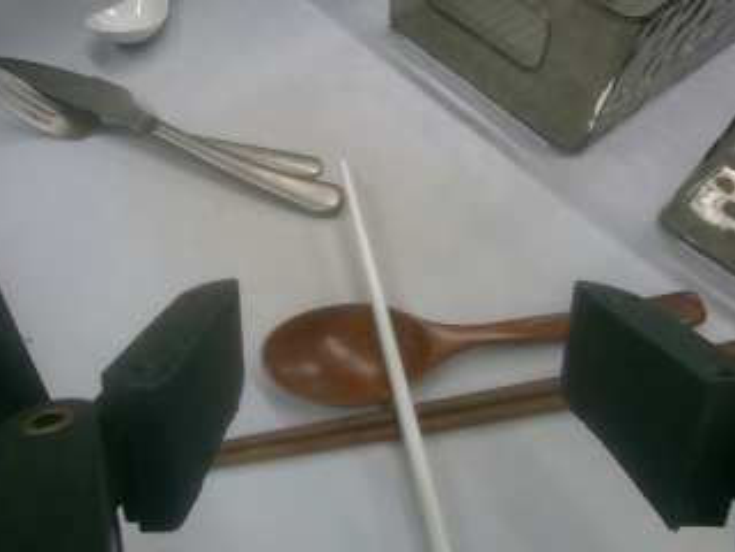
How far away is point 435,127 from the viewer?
0.27 metres

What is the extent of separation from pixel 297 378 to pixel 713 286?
0.19 m

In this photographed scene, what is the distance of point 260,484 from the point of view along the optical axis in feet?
0.60

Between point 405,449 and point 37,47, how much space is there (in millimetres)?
331

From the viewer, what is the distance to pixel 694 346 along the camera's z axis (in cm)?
7.5

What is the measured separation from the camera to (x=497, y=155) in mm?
263

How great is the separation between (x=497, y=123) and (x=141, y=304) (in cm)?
20.4

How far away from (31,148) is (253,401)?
196 mm

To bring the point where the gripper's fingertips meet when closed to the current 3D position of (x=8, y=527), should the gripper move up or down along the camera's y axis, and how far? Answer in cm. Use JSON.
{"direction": "down", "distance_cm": 1.8}

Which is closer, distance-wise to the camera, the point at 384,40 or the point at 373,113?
the point at 373,113

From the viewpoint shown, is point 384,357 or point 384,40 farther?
point 384,40

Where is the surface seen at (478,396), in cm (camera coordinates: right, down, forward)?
(4.3, 4.7, 19.6)

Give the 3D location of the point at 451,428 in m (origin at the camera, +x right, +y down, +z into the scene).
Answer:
(0.032, 0.059, 0.193)

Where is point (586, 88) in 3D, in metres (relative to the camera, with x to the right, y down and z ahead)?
(0.099, -0.085, 0.227)

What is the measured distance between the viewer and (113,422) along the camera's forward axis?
2.58 inches

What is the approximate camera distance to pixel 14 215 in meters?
0.25

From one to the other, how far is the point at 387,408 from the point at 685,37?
0.22 meters

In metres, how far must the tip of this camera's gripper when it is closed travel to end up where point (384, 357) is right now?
0.08

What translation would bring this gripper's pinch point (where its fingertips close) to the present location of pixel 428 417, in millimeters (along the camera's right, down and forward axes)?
(17, 48, 79)

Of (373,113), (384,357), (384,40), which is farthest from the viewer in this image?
(384,40)

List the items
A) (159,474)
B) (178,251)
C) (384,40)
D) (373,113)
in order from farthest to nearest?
(384,40), (373,113), (178,251), (159,474)

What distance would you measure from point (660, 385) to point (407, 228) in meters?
0.17

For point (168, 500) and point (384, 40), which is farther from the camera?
point (384, 40)

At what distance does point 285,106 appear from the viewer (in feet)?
0.93

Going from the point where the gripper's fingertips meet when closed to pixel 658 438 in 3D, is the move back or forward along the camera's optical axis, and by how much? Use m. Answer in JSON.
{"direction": "back", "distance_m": 0.037}

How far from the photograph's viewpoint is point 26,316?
0.22 meters

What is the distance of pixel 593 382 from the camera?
3.57 inches
